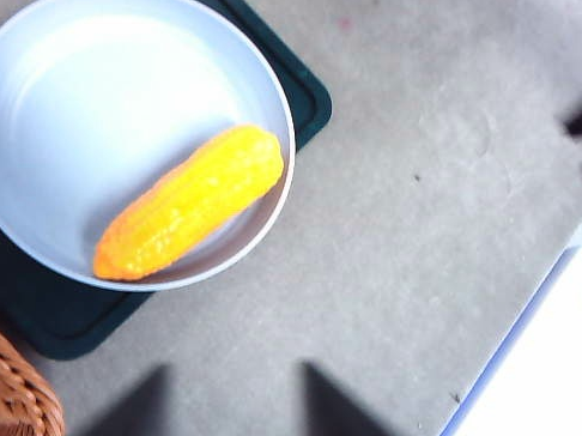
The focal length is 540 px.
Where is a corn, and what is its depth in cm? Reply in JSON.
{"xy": [189, 203], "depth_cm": 31.7}
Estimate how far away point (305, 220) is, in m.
0.39
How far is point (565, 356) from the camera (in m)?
0.42
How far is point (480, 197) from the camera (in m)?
0.43
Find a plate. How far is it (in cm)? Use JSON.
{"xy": [61, 101], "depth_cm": 35.7}
